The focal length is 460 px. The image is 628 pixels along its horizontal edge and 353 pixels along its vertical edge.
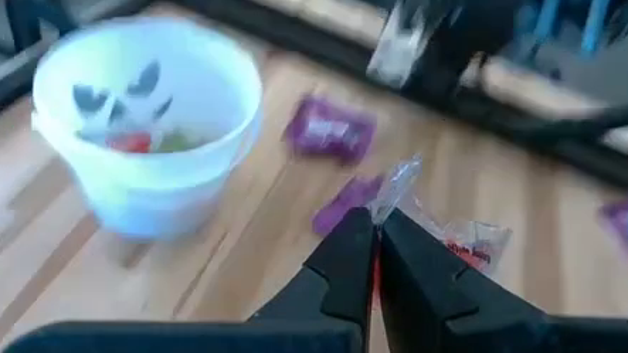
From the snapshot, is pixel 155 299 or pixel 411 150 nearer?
pixel 155 299

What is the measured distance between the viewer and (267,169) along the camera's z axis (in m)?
0.442

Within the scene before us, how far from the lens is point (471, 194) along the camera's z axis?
48.2 cm

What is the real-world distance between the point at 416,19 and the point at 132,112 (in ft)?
1.382

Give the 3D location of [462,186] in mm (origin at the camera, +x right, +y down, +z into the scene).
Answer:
(160, 10, 487)

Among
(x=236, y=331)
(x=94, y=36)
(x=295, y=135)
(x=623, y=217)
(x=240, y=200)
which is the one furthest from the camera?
(x=623, y=217)

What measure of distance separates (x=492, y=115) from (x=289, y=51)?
0.262 metres

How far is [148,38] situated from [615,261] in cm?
49.8

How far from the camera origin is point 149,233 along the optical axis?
1.179 feet

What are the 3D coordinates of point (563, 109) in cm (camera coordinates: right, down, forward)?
(34.6, -9.2, 61.5)

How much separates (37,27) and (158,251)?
0.980ft

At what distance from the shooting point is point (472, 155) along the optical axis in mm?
524

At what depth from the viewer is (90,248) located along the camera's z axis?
355 mm

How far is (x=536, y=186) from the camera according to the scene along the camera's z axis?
1.685ft

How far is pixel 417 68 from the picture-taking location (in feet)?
1.809

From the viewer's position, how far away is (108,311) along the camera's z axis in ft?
1.082

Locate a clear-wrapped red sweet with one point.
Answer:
(465, 244)

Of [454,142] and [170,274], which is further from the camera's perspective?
[454,142]
